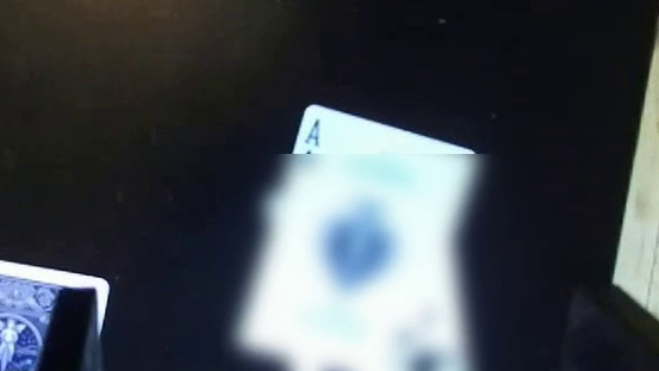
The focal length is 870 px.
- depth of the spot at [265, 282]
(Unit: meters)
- 0.314 meters
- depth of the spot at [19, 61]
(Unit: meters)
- 0.290 meters
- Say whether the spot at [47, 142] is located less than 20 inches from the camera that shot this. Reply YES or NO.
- YES
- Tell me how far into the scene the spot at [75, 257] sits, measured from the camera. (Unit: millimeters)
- 299 millimeters
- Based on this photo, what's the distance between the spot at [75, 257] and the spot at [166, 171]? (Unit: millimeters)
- 44 millimeters
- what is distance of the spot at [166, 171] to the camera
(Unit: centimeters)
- 30.3 centimeters
